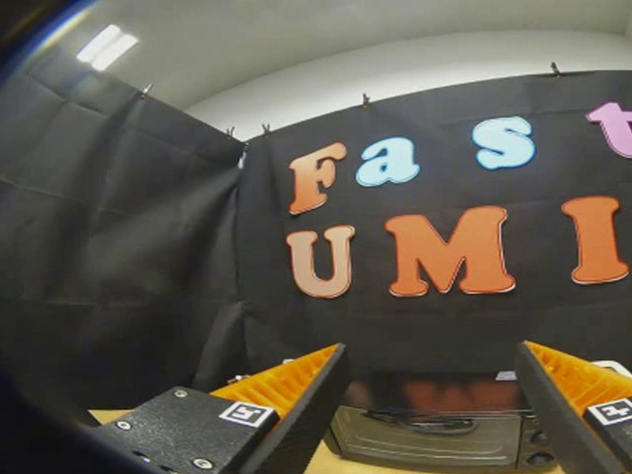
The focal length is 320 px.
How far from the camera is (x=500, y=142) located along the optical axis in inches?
29.59

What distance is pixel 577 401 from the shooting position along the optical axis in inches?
2.44

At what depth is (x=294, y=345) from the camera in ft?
3.537

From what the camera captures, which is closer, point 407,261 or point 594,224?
point 594,224

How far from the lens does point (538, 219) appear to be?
2.178ft

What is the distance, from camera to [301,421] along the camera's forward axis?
8.9cm

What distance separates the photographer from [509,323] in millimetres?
674

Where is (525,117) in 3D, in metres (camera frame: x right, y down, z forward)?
(0.575, -0.410, 0.719)

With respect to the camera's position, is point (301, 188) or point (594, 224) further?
point (301, 188)

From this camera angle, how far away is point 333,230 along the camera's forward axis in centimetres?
101.7

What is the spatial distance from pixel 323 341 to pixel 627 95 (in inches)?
53.38

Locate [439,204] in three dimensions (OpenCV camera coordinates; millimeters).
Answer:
(336, -104, 827)

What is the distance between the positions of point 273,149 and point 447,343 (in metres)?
1.038

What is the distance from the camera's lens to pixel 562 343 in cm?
58.1

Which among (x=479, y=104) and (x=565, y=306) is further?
(x=479, y=104)

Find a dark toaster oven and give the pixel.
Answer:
(437, 434)

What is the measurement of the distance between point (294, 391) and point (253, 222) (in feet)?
3.836

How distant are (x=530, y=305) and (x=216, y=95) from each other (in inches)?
113.78
